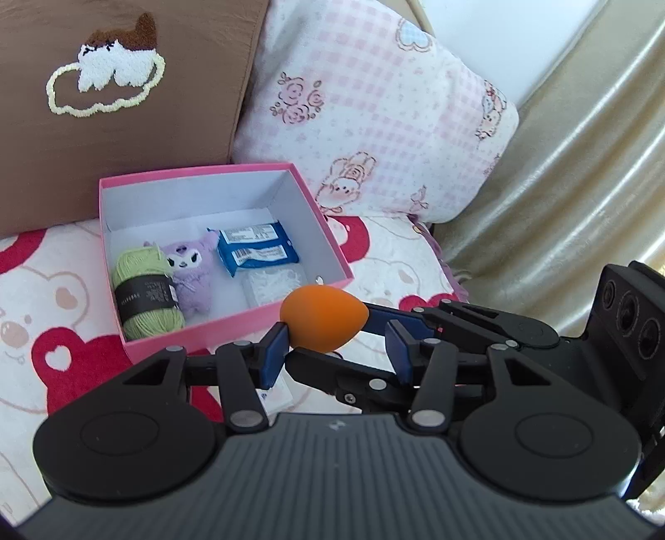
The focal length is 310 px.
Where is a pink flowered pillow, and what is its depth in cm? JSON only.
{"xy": [386, 126], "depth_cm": 49.6}
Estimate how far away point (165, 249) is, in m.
0.37
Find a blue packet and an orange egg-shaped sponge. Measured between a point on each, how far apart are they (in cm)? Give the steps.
Blue packet: pixel (254, 246), depth ≈ 45.7 cm
Orange egg-shaped sponge: pixel (322, 317), depth ≈ 15.2 cm
Gap in the image plane ≈ 12.2 cm
Depth gap = 45.7 − 15.2 = 30.5 cm
Distance = √(gap in the image plane² + depth gap²) = √(12.2² + 30.5²) = 32.8 cm
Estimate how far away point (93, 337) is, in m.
0.28
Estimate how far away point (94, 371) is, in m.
0.27
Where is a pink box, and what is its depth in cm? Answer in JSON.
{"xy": [162, 207], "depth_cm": 38.8}
